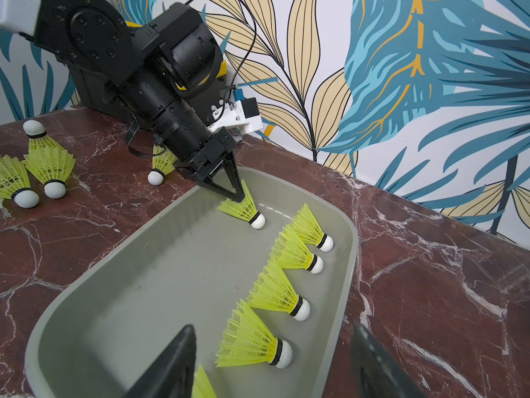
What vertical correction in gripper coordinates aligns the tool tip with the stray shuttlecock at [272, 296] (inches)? The up/down move of the end effector in its own frame that lines it up with the stray shuttlecock at [272, 296] is 5.2 in down.
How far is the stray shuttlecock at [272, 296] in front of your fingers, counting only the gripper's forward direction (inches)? The stray shuttlecock at [272, 296] lies ahead of the gripper tips, along the gripper axis, by 5.6 in.
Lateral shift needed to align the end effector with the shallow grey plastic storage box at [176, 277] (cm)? The side-to-side move that centers the gripper on the shallow grey plastic storage box at [176, 277] is 13.6 cm to the left.
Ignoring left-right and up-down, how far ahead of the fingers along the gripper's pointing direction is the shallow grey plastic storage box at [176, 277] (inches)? The axial distance from the jaws to the shallow grey plastic storage box at [176, 277] is 7.1 in.
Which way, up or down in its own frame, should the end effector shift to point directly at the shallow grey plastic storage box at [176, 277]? In the gripper frame, pointing straight at the shallow grey plastic storage box at [176, 277] requires the gripper to move down.
